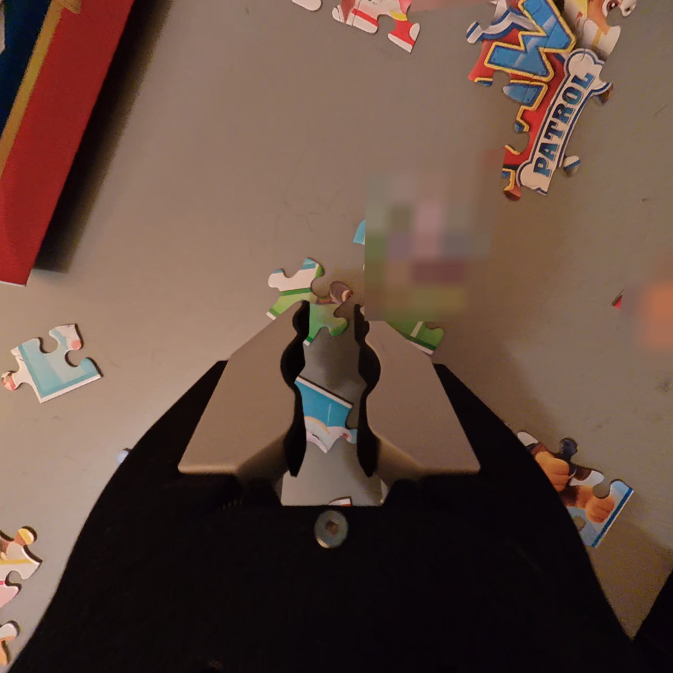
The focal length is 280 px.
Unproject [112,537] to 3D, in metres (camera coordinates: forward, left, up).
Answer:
(0.052, 0.042, -0.037)

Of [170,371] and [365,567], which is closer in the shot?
[365,567]

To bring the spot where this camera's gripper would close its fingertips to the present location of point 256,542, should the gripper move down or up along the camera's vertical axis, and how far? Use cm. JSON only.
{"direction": "down", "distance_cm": 5.0}

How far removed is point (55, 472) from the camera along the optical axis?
0.537 ft

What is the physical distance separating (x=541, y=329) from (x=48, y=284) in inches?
10.95

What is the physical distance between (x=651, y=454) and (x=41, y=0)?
14.52 inches

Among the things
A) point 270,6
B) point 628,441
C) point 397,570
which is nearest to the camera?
point 397,570

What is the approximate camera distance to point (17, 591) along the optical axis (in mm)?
168

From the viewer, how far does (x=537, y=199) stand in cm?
15.7

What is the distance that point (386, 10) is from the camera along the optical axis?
0.147m

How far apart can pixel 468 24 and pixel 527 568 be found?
0.755ft

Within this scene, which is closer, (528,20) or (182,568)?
(182,568)

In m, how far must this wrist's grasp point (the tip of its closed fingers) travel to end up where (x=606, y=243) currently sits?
0.158

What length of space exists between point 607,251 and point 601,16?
0.122m

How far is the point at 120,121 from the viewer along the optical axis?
150 mm

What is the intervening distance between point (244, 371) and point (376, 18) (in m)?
0.193

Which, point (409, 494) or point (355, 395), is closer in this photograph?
point (409, 494)

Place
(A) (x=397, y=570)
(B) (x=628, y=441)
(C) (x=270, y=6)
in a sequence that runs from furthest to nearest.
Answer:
(B) (x=628, y=441) > (C) (x=270, y=6) > (A) (x=397, y=570)

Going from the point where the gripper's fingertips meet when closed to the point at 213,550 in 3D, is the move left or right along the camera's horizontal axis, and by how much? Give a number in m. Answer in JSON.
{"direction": "left", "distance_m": 0.021}

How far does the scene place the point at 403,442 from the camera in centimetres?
6.9

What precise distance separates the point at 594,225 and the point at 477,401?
0.153 metres

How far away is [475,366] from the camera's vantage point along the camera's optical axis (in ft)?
0.539

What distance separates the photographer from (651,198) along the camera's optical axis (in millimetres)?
158

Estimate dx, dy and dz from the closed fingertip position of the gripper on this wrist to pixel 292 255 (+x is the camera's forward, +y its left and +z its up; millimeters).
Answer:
(5, 25, 31)

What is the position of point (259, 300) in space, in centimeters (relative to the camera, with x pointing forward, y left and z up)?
(15.9, 4.3, 2.0)

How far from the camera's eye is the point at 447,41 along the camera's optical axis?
149 mm

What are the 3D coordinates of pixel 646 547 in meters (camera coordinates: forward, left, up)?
(0.175, -0.192, -0.131)
